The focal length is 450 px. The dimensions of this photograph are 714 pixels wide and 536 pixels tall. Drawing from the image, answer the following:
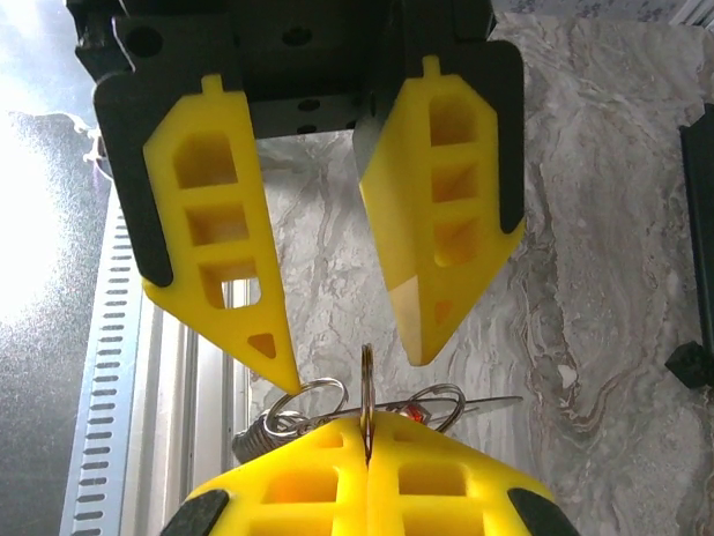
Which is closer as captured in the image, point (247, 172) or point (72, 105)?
point (247, 172)

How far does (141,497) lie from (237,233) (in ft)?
1.06

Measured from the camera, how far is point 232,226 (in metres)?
0.10

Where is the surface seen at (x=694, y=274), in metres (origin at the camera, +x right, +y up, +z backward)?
(0.374, -0.007, -0.490)

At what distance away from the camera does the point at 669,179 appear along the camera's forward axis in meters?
0.55

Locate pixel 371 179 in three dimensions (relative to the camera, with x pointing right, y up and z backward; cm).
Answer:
(0.4, 2.5, -12.7)

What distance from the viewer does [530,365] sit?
0.42 meters

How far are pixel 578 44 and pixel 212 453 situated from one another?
0.70m

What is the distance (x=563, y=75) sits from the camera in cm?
60.6

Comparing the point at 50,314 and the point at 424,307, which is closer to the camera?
the point at 424,307

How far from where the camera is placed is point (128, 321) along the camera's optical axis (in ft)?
1.27

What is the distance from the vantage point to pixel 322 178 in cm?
47.8

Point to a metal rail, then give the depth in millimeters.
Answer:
(108,395), 361 millimeters

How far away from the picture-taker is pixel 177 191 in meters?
0.08

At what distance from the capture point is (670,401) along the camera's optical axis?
0.42 meters

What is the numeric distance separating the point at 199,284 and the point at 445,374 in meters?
0.35

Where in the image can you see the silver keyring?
[369, 382]

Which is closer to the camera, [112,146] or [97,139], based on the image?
[112,146]

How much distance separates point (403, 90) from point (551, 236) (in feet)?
1.46
